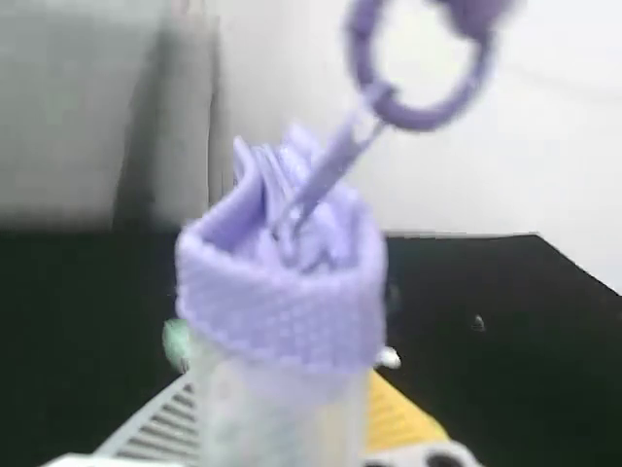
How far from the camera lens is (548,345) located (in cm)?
44.0

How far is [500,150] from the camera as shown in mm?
804

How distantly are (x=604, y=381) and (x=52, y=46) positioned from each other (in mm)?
584

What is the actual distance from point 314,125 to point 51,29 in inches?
42.61

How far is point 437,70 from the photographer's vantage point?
3.133 feet

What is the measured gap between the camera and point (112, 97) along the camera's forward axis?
1.453ft

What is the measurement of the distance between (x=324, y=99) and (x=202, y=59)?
2.981 ft

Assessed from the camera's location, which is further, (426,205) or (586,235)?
(426,205)

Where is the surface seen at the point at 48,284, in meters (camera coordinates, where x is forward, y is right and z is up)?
(0.334, -0.190, -0.042)

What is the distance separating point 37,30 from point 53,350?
0.268m

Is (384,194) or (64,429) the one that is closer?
(64,429)

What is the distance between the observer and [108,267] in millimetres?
365

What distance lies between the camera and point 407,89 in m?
1.038

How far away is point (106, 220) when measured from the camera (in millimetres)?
487

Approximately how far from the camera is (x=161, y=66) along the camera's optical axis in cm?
47.7

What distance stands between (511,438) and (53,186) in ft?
1.493

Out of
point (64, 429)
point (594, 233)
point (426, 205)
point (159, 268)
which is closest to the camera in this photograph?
point (64, 429)

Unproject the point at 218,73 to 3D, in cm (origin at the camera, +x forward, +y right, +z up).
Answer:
(52.9, -9.8, 18.5)

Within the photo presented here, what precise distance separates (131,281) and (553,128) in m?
0.682

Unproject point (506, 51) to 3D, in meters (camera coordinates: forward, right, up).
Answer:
(0.803, 0.372, 0.320)

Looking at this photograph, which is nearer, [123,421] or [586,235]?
[123,421]

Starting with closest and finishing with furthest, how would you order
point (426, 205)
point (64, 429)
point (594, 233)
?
1. point (64, 429)
2. point (594, 233)
3. point (426, 205)

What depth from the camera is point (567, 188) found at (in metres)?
0.691
